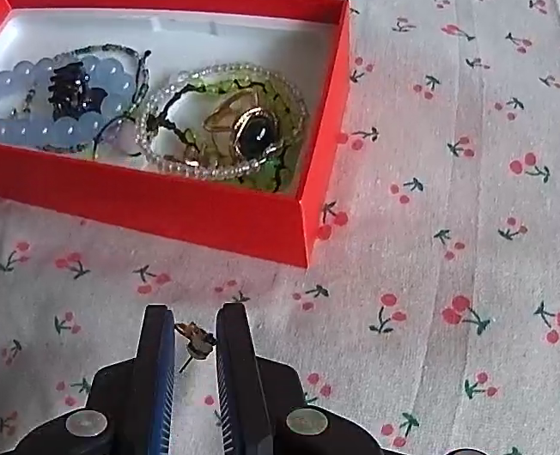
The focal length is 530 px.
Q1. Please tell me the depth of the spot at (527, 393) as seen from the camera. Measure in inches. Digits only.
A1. 6.6

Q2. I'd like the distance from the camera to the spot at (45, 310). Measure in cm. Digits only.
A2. 20.1

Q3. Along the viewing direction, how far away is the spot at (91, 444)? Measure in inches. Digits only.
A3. 2.7

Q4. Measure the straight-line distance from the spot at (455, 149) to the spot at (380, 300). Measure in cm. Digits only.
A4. 7.6

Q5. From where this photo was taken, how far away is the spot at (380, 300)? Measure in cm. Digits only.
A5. 19.6

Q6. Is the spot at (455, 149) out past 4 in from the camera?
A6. yes

